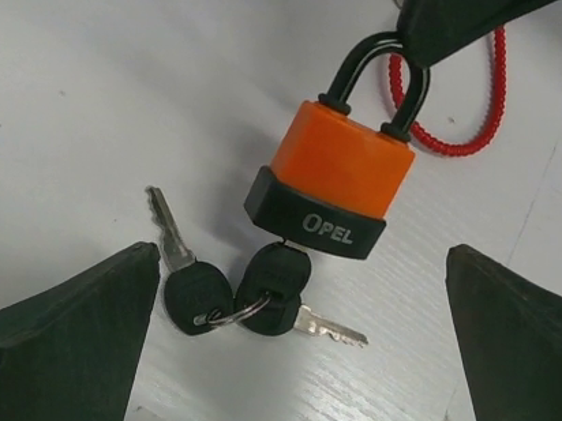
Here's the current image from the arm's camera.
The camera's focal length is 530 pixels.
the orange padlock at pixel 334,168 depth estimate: 6 in
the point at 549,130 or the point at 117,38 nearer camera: The point at 117,38
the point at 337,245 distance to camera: 7 in
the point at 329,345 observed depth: 8 in
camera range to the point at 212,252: 8 in
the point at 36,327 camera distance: 4 in
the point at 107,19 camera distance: 8 in
